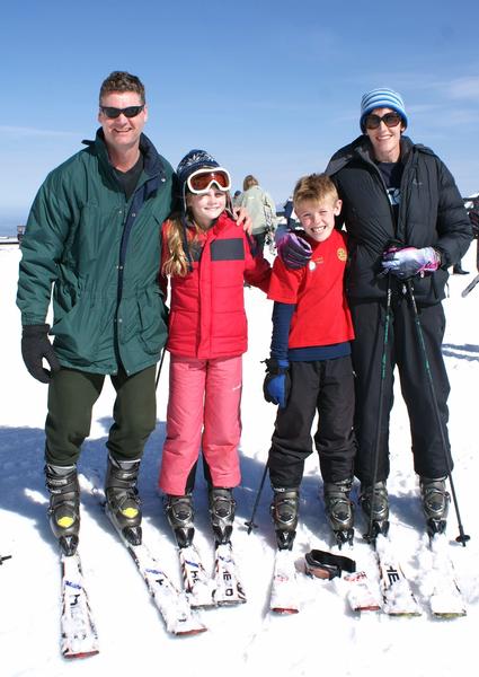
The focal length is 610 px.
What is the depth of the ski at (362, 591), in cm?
307.2
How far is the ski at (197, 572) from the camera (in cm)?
324.6
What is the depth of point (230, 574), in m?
3.249
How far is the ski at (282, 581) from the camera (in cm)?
315.6
